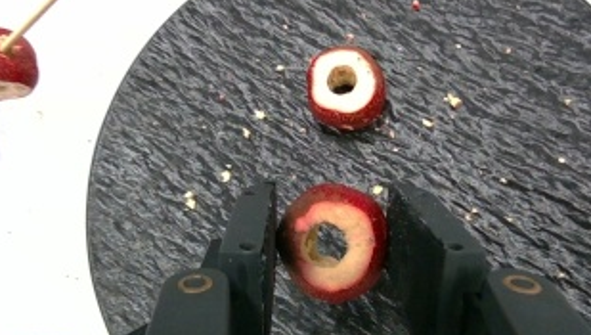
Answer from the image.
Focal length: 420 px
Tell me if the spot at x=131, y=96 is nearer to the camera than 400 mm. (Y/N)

Y

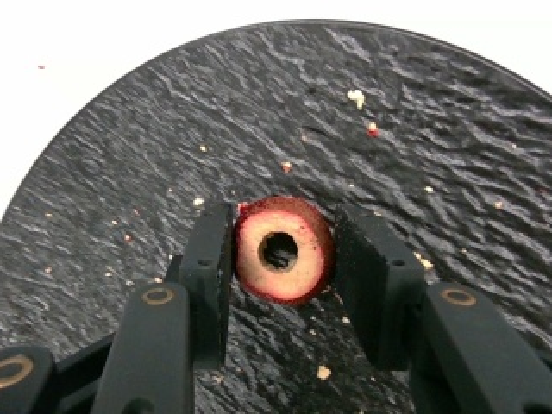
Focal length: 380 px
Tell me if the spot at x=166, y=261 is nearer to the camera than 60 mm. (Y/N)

N

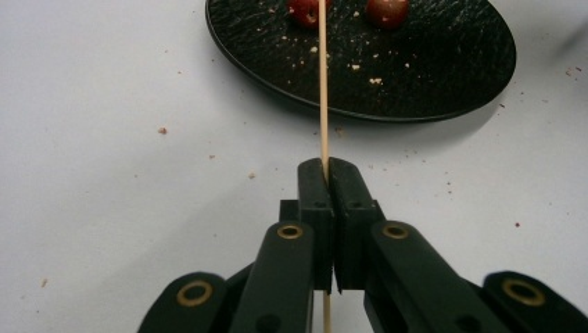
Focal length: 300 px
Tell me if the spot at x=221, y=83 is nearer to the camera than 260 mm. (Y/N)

Y

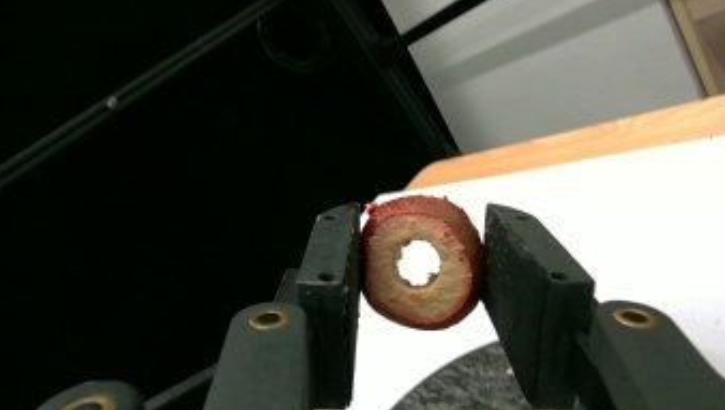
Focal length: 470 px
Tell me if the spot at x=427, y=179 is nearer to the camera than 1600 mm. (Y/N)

Y

